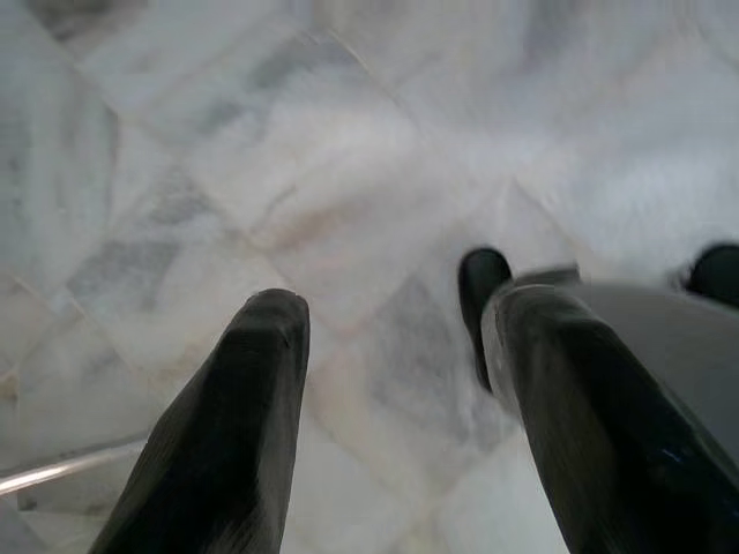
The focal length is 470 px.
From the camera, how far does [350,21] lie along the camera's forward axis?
24.25 inches

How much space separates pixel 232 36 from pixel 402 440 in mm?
599

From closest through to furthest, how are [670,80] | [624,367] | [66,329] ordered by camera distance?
[624,367] → [670,80] → [66,329]

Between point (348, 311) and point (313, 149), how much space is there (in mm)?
224

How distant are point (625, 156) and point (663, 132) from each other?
5.3cm

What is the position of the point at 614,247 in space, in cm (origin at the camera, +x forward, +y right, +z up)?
(59.1, 30.3, 3.6)

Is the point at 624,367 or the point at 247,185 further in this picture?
the point at 247,185

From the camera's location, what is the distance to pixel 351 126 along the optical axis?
2.051ft

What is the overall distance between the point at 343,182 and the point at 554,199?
0.903 ft

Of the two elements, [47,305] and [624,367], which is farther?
[47,305]

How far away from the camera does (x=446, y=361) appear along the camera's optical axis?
62.5 cm

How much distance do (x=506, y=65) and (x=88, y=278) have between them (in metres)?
0.658

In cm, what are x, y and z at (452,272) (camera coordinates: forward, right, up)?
(61.9, 10.2, 0.4)

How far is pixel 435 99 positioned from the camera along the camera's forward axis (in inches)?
23.95

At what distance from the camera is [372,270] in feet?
2.076

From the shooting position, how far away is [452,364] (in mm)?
624

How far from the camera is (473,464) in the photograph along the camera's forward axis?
0.626 meters

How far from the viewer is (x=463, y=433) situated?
0.626 m

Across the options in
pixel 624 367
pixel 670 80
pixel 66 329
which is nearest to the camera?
pixel 624 367

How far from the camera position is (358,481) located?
0.648m

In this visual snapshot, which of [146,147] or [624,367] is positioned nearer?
[624,367]

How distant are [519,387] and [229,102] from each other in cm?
65.4

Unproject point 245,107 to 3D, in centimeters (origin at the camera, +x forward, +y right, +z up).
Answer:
(64.3, -17.8, 23.2)
